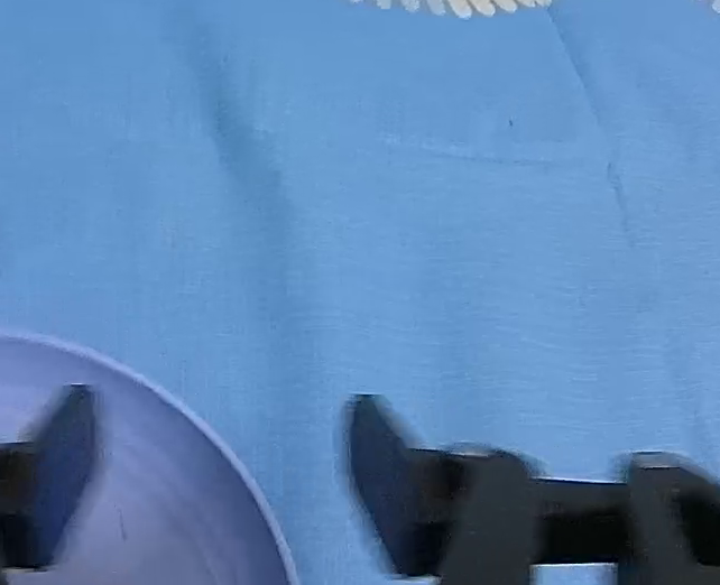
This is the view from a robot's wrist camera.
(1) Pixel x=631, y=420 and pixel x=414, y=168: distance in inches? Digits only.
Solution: 5.5
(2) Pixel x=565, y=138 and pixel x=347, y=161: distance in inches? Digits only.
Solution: 4.4
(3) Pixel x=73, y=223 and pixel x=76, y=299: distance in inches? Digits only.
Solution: 1.5
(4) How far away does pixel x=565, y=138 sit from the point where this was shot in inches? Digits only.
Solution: 15.2
